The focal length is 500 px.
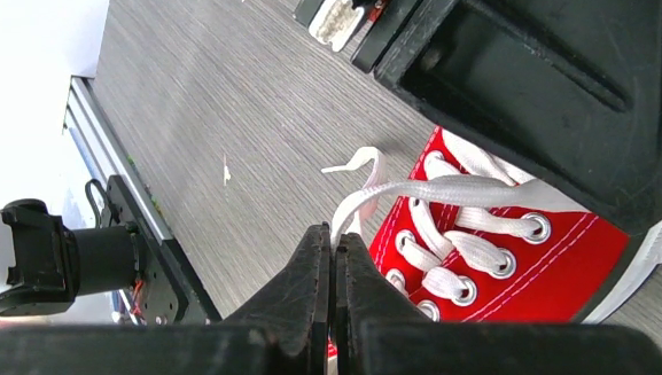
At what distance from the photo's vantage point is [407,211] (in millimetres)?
188

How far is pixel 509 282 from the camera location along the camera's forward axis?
0.159 meters

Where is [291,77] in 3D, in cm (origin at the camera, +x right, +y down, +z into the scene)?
(-2.5, -7.0, 31.8)

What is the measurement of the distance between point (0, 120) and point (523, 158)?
0.712 metres

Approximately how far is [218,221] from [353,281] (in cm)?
31.0

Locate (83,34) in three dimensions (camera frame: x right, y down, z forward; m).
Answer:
(-0.313, -0.193, 0.630)

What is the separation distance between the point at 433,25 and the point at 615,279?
0.111 m

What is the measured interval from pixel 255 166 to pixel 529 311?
9.17 inches

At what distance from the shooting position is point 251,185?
357 millimetres

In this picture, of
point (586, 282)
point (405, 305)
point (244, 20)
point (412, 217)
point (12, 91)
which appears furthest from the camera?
point (12, 91)

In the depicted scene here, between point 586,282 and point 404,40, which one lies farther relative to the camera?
point 586,282

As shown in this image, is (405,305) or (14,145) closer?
(405,305)

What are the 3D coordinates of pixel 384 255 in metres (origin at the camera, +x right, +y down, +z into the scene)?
(0.021, 0.027, 0.196)

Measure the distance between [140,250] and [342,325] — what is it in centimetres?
43.5

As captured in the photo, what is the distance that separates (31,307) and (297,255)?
379mm

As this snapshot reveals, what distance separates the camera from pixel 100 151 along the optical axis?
1.919ft

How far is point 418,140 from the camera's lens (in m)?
0.245

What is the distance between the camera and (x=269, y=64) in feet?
1.102

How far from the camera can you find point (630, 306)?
0.176 metres

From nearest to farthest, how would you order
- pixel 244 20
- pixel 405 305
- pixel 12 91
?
pixel 405 305
pixel 244 20
pixel 12 91

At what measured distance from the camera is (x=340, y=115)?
28.6cm

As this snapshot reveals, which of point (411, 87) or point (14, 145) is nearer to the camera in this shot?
point (411, 87)

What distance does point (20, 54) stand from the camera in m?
0.604
